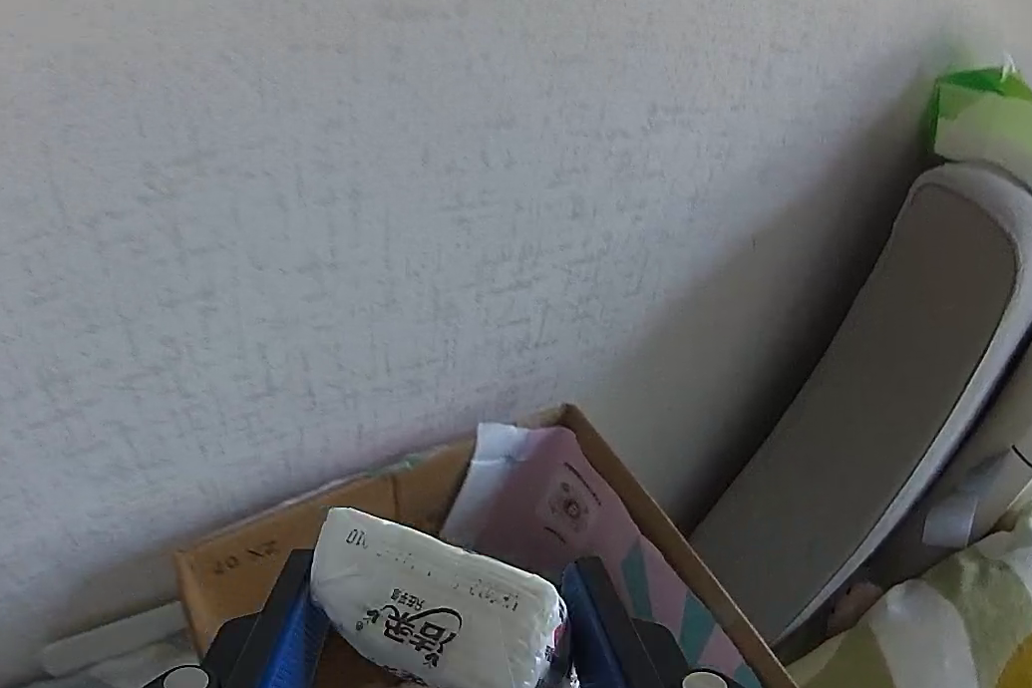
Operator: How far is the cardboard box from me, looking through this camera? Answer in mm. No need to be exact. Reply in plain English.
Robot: I'd estimate 234 millimeters.
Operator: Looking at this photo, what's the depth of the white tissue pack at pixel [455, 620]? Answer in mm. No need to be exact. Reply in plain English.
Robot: The depth is 100 millimeters.
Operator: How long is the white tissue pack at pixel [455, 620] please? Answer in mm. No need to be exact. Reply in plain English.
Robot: Somewhere around 48 millimeters.
